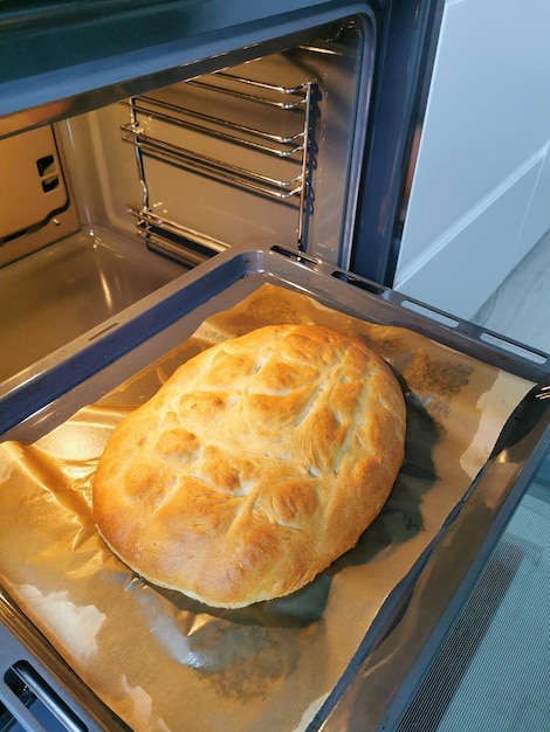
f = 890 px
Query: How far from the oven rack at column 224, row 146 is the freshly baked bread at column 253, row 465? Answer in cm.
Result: approx 46.9cm
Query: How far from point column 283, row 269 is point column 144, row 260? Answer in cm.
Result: approx 30.3cm
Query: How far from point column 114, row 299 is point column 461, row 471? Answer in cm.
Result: approx 57.9cm
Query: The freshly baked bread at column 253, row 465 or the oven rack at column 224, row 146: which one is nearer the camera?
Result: Should be the freshly baked bread.
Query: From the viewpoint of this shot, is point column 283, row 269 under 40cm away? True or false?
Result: False
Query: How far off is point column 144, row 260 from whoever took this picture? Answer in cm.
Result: 130.4cm, roughly.
